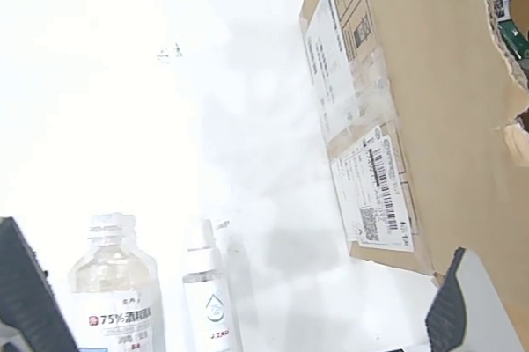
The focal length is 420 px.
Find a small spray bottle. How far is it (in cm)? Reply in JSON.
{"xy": [216, 348], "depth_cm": 36.1}
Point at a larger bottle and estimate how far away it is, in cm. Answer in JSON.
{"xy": [111, 281], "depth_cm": 34.5}
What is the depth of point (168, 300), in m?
0.396
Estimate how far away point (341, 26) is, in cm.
27.8
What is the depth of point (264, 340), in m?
0.402
